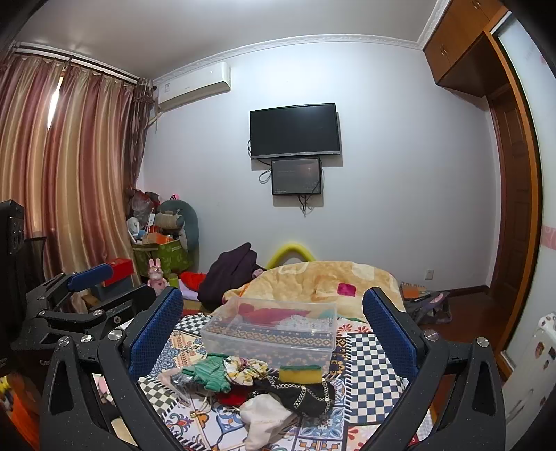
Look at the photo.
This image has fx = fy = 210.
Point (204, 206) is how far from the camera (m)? Around 1.96m.
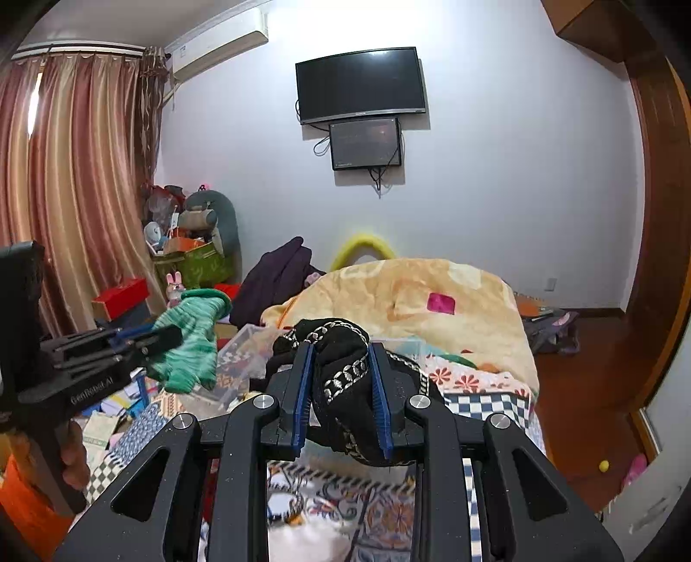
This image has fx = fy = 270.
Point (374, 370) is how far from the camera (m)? Around 0.09m.
